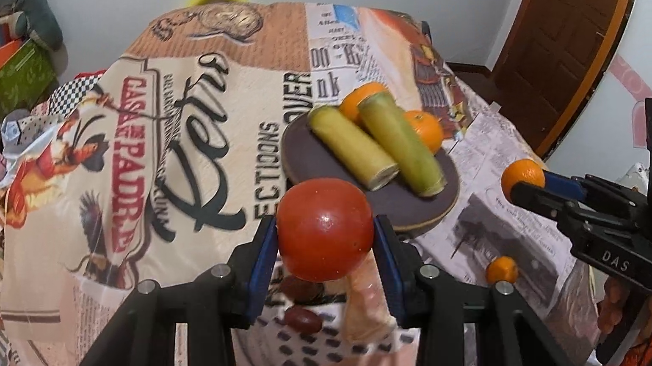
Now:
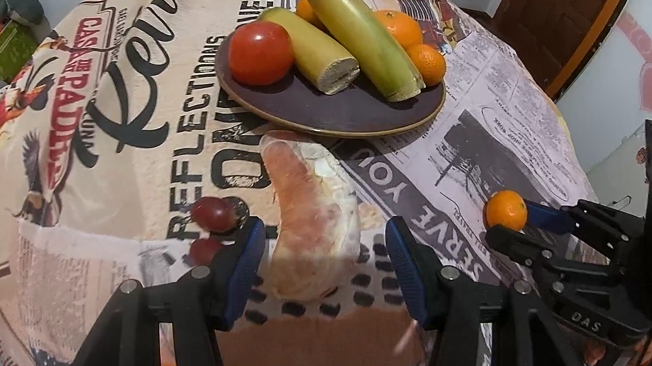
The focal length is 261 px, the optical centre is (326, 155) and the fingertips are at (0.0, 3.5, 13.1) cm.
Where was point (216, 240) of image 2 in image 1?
[303, 307]
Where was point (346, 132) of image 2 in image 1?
[392, 226]
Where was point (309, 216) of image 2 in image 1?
[371, 287]
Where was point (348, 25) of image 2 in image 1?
[392, 136]
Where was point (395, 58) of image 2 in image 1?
[427, 164]
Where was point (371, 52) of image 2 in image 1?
[409, 159]
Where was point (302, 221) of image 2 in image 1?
[366, 290]
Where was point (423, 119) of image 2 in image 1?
[445, 210]
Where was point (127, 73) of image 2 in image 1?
[192, 154]
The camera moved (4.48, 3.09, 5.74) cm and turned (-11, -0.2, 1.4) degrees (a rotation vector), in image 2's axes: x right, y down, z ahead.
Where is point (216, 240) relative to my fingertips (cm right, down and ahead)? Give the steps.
Match in image 1: (303, 307)
Lens distortion: too large to triangulate
Estimated depth ≈ 12.6 cm
Right of the camera ≈ -5.9 cm
Down from the camera ≈ 4.6 cm
Offset = (right, down, depth) − fingertips = (-5.9, 4.6, 12.6) − (0.0, 3.5, 13.1) = (-5.9, 1.1, -0.5) cm
Would the fingertips close on that exact spot? no
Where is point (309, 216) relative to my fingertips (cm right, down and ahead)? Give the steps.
Match in image 1: (371, 287)
Lens distortion: too large to triangulate
Estimated depth ≈ 13.2 cm
Right of the camera = (x − centre x) × depth ÷ focal length = (309 − 326) × 13.2 ÷ 261 = -0.9 cm
Down from the camera = (y − centre y) × depth ÷ focal length = (216 − 155) × 13.2 ÷ 261 = 3.1 cm
Offset = (right, down, depth) − fingertips = (-0.9, 3.1, 13.2) − (0.0, 3.5, 13.1) = (-0.9, -0.4, 0.1) cm
Would the fingertips close on that exact spot? yes
